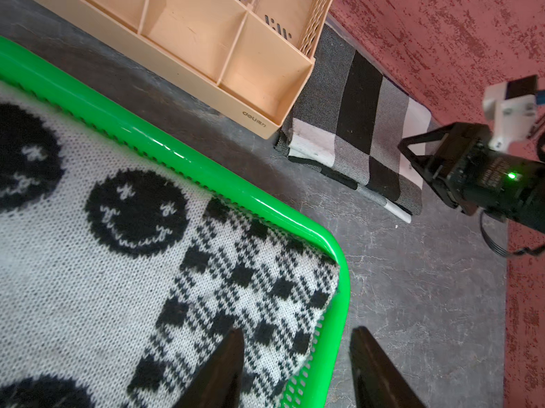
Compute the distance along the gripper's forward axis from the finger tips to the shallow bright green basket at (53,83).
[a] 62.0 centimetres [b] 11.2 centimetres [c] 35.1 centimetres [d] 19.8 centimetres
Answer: b
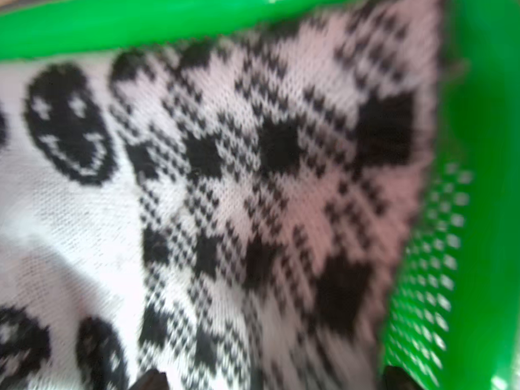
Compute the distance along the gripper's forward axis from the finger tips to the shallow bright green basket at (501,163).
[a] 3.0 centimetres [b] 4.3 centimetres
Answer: a
